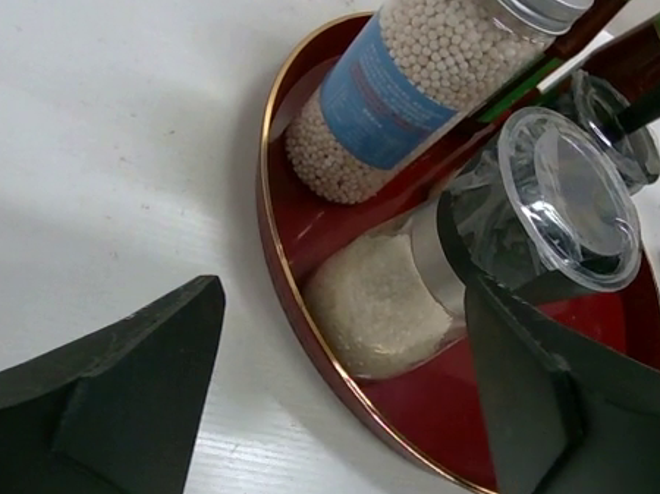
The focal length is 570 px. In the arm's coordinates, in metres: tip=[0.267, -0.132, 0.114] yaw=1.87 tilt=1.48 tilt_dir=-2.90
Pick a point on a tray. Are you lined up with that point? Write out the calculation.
Tray: at (424, 414)
Going straight down, the gripper lands at: (196, 389)
Error right in the picture ≈ 0.110 m
Error up in the picture ≈ 0.006 m (measured parallel to the ground, though from here the point appears below the landing spot)
Picture right, in the arm's axes = (cos(yaw), sin(yaw)) = (cos(1.87), sin(1.87)) = (-0.295, 0.956)
Picture up, in the arm's axes = (-sin(yaw), cos(yaw)) = (-0.956, -0.295)
Move = error right × picture right + error up × picture up = 0.110 × (-0.295, 0.956) + 0.006 × (-0.956, -0.295) = (-0.038, 0.103) m
New position = tip + move = (0.267, -0.132) + (-0.038, 0.103) = (0.229, -0.029) m
Length of the move = √((-0.038)² + 0.103²) = 0.110 m
Lined up (within 0.02 m)? 0.110 ≥ 0.02, so no
